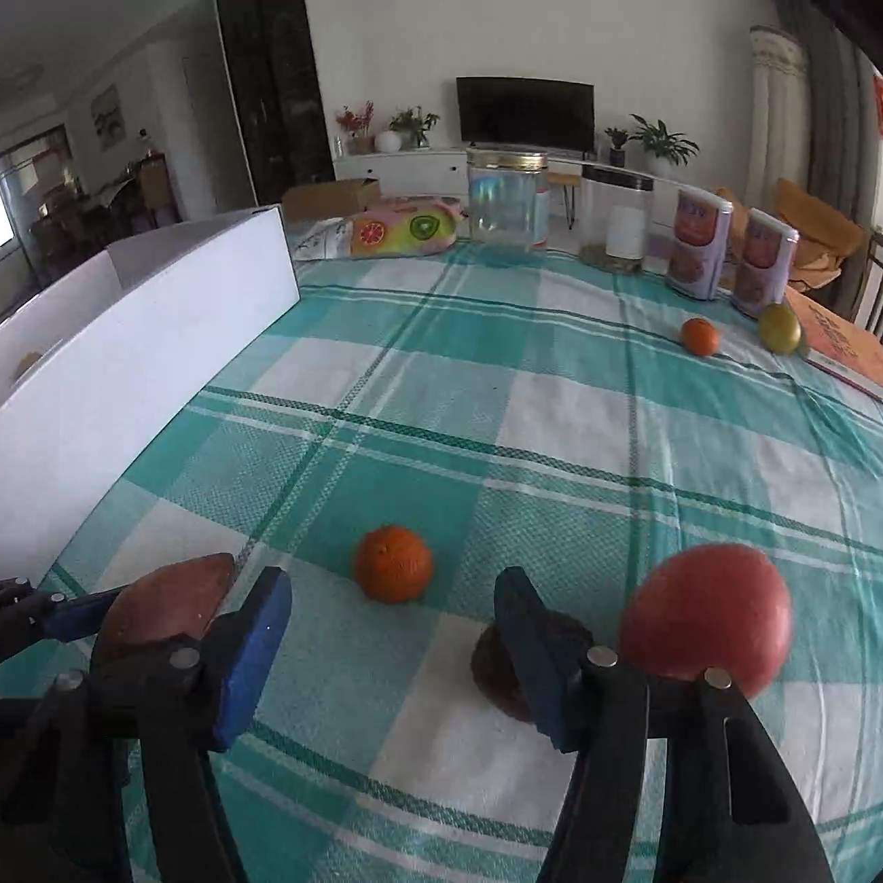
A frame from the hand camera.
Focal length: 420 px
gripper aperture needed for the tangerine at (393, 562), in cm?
roughly 3.2 centimeters
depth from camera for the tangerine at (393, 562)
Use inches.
Approximately 6.3 inches.
